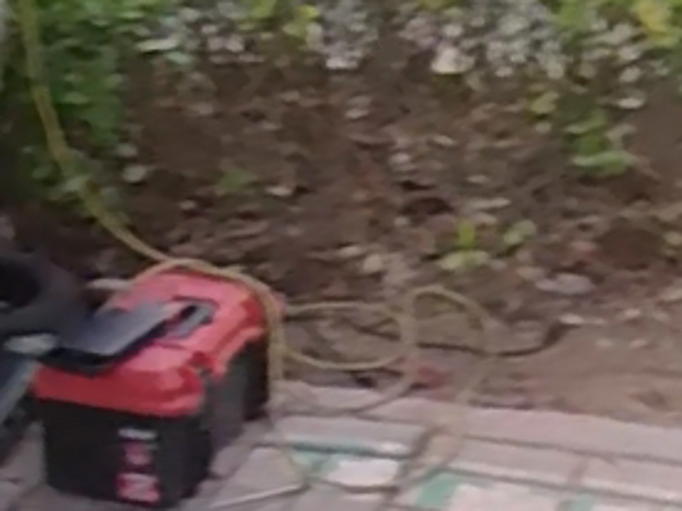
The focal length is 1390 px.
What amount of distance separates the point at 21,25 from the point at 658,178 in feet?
3.199

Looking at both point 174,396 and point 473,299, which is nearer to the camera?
point 174,396

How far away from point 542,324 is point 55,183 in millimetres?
731

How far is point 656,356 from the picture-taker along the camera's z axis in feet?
6.299

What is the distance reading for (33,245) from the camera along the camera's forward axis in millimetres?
2338

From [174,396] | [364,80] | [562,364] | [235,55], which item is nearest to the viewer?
[174,396]

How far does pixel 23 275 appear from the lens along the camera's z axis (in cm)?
210.8

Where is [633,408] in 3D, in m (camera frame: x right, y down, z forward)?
(0.374, 0.196, 1.784)

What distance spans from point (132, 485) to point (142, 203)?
35.78 inches

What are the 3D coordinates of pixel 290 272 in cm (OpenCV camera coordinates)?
(-8.2, 2.8, 224.7)

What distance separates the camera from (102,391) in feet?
5.010

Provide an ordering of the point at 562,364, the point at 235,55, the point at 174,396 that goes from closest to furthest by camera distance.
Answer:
the point at 174,396 < the point at 562,364 < the point at 235,55

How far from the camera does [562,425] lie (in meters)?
1.746

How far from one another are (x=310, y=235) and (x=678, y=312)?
0.630m

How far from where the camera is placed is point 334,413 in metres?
1.801

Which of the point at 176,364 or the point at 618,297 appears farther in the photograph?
the point at 618,297

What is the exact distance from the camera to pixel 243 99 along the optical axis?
92.05 inches

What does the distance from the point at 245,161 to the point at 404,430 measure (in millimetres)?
903

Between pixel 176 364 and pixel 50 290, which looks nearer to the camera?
pixel 176 364

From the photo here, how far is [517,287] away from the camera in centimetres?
217.7

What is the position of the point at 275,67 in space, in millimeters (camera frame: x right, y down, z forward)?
(-104, -298, 2211)

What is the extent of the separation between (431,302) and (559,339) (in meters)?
0.200

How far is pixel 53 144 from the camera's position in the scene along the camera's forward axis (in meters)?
1.990
